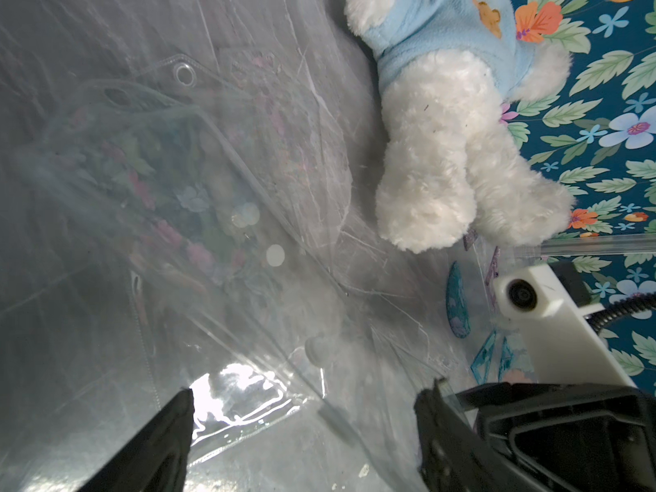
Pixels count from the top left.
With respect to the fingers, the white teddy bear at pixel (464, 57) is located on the right.
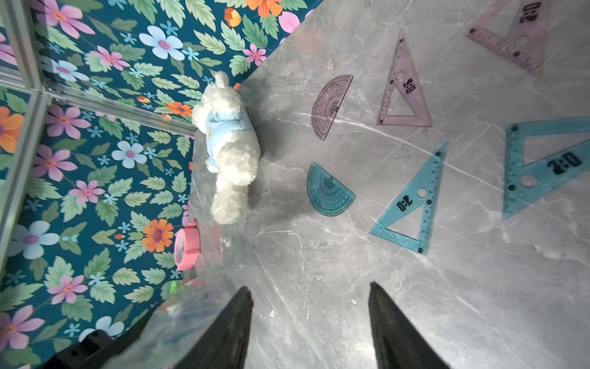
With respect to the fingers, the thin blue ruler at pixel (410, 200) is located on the right.
